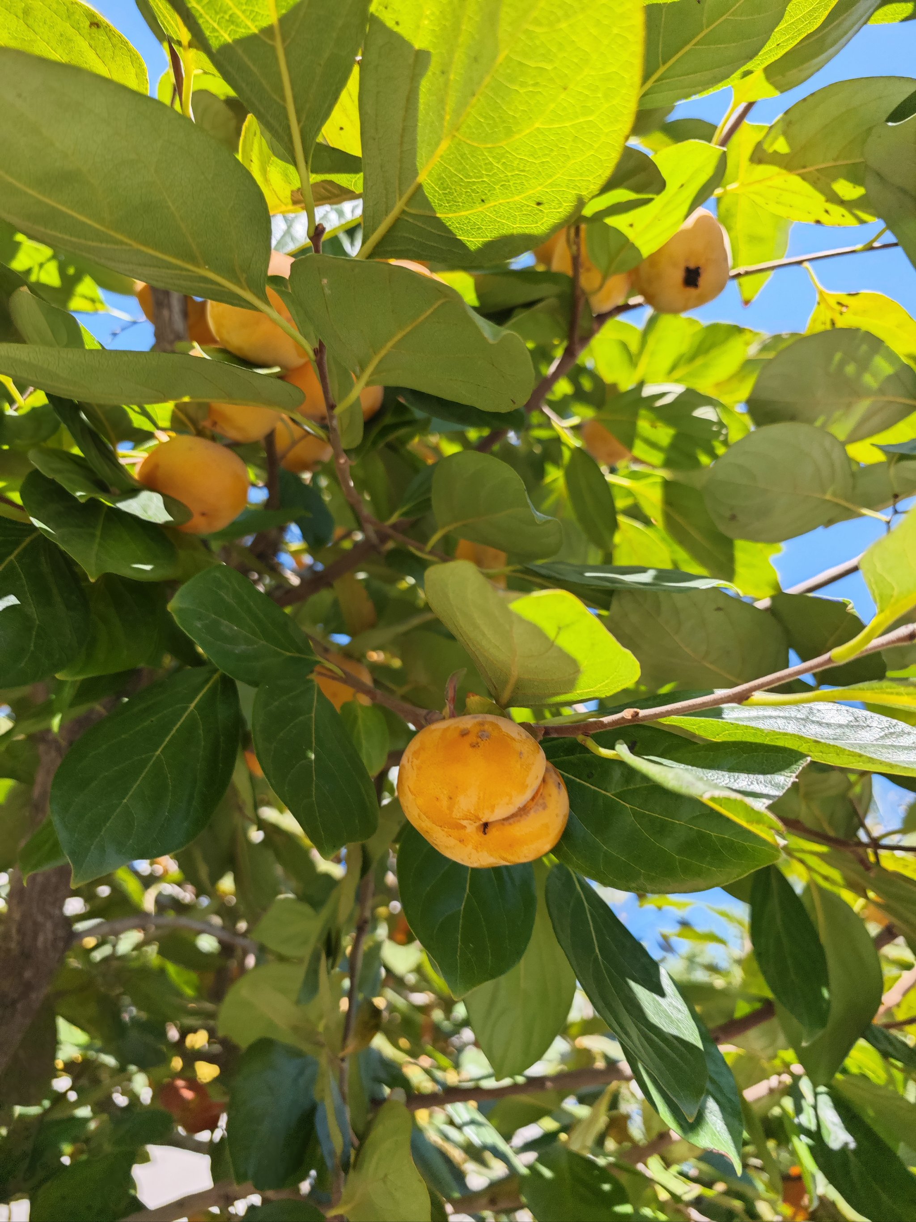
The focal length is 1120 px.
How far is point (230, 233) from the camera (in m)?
0.366
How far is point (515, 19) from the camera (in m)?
0.316
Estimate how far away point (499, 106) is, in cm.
33.1
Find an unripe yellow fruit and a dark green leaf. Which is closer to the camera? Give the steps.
Unripe yellow fruit: at (482, 791), depth ≈ 37.5 cm
Dark green leaf: at (628, 990), depth ≈ 45.4 cm
Compare the depths: 37.5 < 45.4
Answer: unripe yellow fruit
